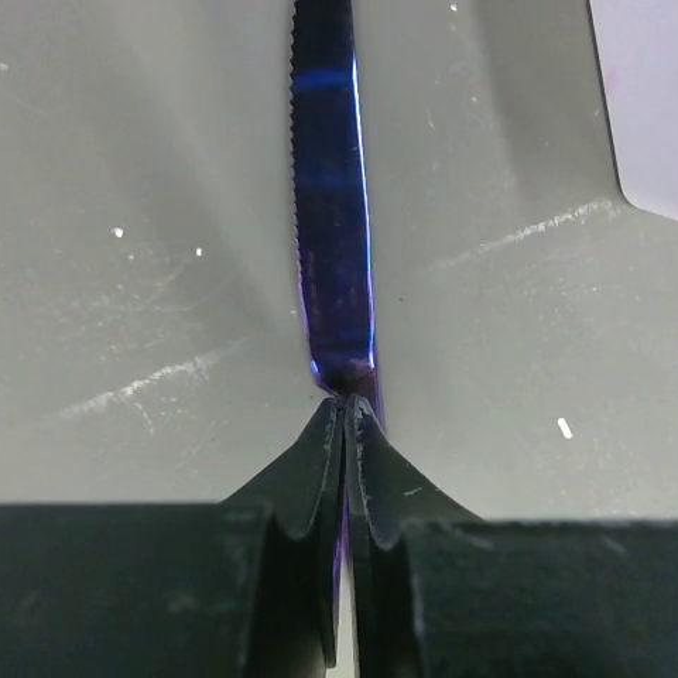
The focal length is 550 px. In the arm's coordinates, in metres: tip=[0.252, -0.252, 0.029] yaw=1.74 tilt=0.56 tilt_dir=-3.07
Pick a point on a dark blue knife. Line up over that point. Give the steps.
Dark blue knife: at (328, 154)
Going straight down, the gripper lands at: (341, 390)
Gap right in the image ≈ -0.002 m
Gap up in the image ≈ 0.066 m
Image right, in the arm's axes = (cos(yaw), sin(yaw)) = (cos(1.74), sin(1.74)) = (-0.168, 0.986)
Image up, in the arm's axes = (-sin(yaw), cos(yaw)) = (-0.986, -0.168)
Move = gap right × image right + gap up × image up = -0.002 × (-0.168, 0.986) + 0.066 × (-0.986, -0.168) = (-0.065, -0.013) m
Goal = tip + move = (0.252, -0.252) + (-0.065, -0.013) = (0.187, -0.265) m
Length of the move = √((-0.065)² + (-0.013)²) = 0.066 m
Lined up already (within 0.02 m)? 0.066 ≥ 0.02, so no
